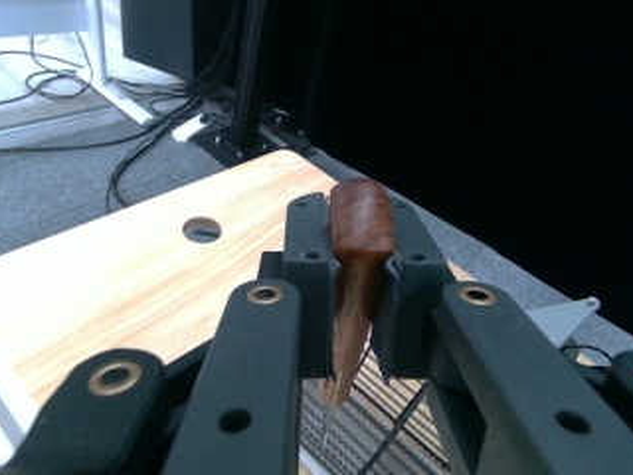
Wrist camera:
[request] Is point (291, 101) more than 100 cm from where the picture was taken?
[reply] Yes
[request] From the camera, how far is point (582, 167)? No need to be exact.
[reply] Depth: 114 cm.
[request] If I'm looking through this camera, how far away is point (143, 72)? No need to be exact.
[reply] That's 214 cm.
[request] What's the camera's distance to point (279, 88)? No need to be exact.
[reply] Roughly 169 cm.
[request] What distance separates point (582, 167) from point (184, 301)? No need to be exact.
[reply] They're about 112 cm apart.
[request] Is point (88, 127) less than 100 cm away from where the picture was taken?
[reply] No
